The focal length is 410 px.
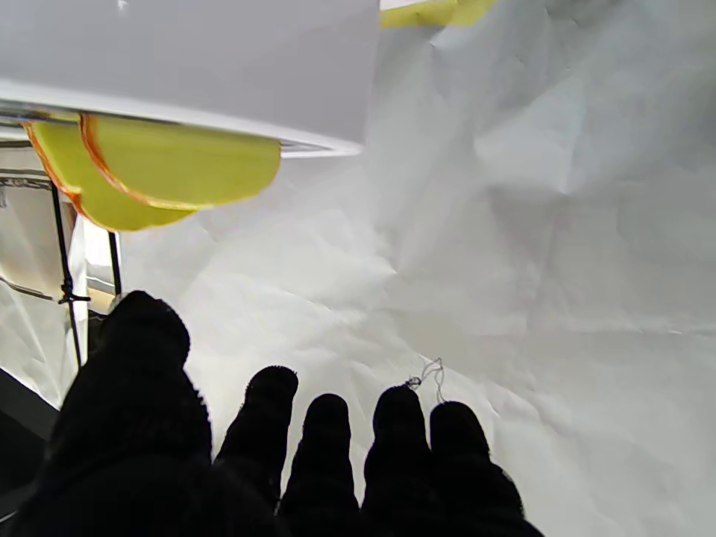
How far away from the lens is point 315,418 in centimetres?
13.7

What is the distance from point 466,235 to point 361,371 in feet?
1.09

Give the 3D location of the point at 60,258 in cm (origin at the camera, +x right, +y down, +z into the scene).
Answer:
(-106.8, -3.8, 134.8)

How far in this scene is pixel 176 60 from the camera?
4.62 inches

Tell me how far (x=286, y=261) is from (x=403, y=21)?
18.77 inches

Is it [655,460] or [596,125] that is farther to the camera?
[596,125]

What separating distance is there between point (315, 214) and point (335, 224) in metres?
0.04

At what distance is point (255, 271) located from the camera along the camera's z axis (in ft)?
2.83

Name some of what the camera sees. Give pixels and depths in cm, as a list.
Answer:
- slices [143,174]: 14.9 cm

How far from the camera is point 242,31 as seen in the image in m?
0.13

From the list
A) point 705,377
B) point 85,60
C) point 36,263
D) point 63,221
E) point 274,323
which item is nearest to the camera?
point 85,60

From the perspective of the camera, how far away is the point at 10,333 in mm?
1678

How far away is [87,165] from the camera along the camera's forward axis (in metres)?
0.19

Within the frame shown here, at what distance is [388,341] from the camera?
0.81 m

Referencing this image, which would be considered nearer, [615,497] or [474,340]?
[615,497]

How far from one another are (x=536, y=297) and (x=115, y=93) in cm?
67.1

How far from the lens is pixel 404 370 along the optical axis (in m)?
0.78

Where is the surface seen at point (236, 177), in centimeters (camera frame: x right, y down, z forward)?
(-5.3, -4.0, 17.5)
